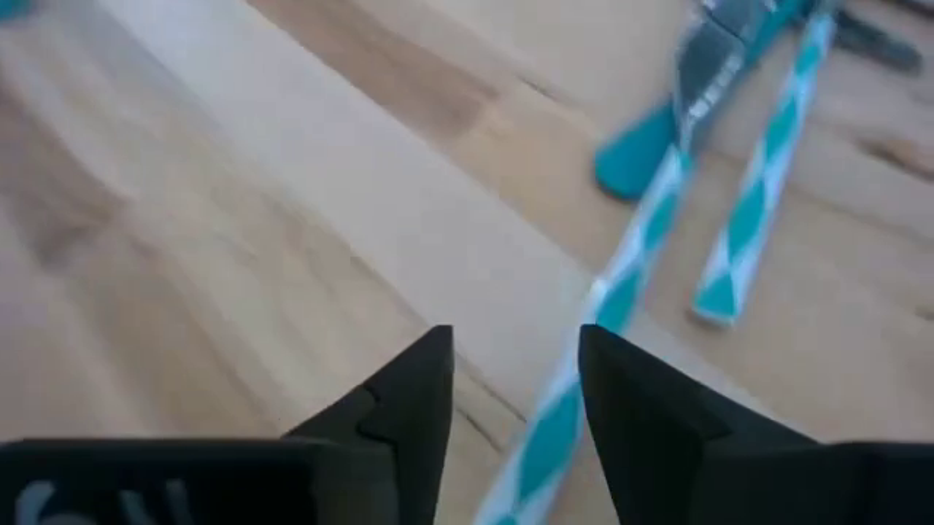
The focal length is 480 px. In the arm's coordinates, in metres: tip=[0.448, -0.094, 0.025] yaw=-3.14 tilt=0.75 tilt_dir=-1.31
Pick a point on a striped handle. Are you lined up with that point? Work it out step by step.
Striped handle: pixel (613, 305)
Going straight down, the gripper lands at: (533, 362)
Gap right in the image ≈ 0.022 m
Gap up in the image ≈ 0.014 m
Image right, in the arm's axes = (cos(yaw), sin(yaw)) = (cos(-3.14), sin(-3.14)) = (-1.000, -0.002)
Image up, in the arm's axes = (-sin(yaw), cos(yaw)) = (0.002, -1.000)
Move = gap right · image right + gap up · image up = 0.022 · (-1.000, -0.002) + 0.014 · (0.002, -1.000) = (-0.022, -0.014) m
Goal = tip + move = (0.448, -0.094) + (-0.022, -0.014) = (0.426, -0.108) m
Length of the move = √((-0.022)² + (-0.014)²) = 0.026 m
Lined up (within 0.02 m)? 0.026 ≥ 0.02, so no
